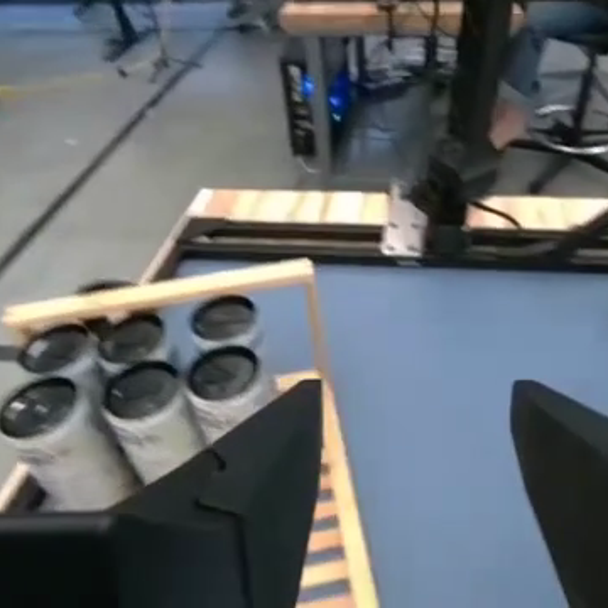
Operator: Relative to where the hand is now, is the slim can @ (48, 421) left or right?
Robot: left
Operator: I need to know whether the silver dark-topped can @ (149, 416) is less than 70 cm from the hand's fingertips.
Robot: yes
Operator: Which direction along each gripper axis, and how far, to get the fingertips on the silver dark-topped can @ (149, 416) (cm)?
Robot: 15.9 cm left / 14.1 cm down / 22.7 cm forward
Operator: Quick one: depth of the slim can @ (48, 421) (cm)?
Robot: approximately 37.1 cm
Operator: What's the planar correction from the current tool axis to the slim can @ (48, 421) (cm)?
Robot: 22.9 cm left / 14.4 cm down
